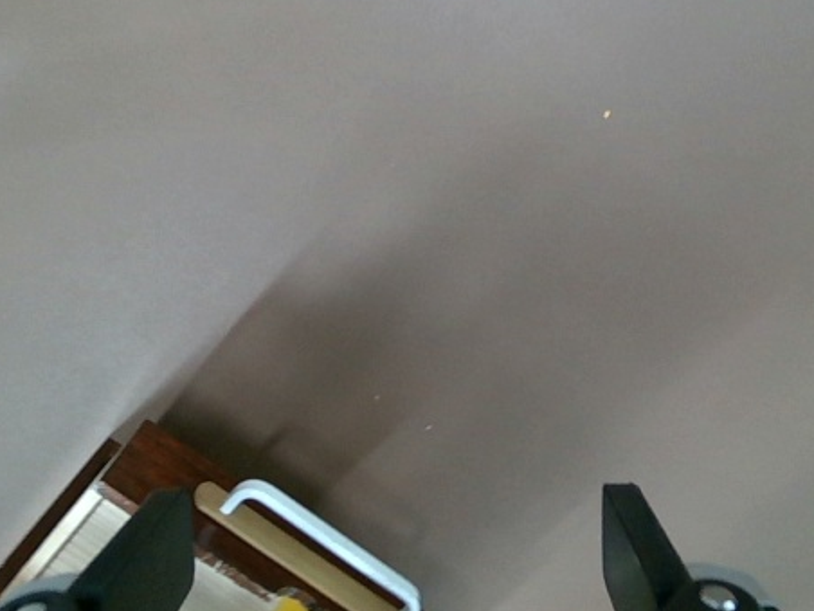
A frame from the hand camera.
[request] Along the tool's pointing axis, how far past the tip is the white U-shaped handle at 253,491? In cm, please. Tell me briefly.
[reply] Still 30.7 centimetres.
[request] What direction, left or right, puts the gripper in line with the white U-shaped handle at 253,491? Answer in a sentence.
[reply] The answer is left.
